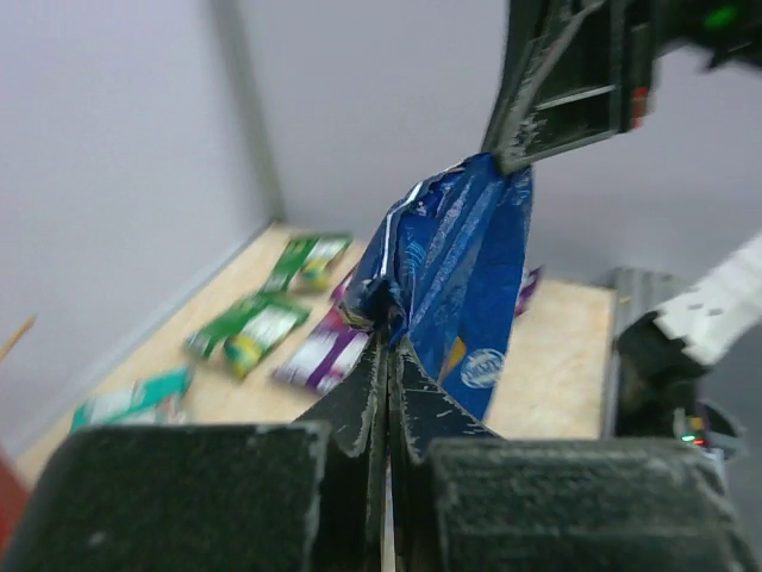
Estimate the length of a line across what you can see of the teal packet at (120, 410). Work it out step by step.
Actual span ≈ 17.2 cm
Endpoints: (71, 425), (185, 392)
Span in the image = √((185 - 71)² + (425 - 392)²) = 119 px
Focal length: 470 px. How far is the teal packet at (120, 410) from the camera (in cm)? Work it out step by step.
Depth = focal length × actual span / span in the image = 470 × 17.2 / 119 = 67.9 cm
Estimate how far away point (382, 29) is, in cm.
73.2
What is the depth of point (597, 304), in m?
0.76
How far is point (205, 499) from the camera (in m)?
0.03
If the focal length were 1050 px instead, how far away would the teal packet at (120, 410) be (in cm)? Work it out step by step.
Depth = focal length × actual span / span in the image = 1050 × 17.2 / 119 = 151.8 cm
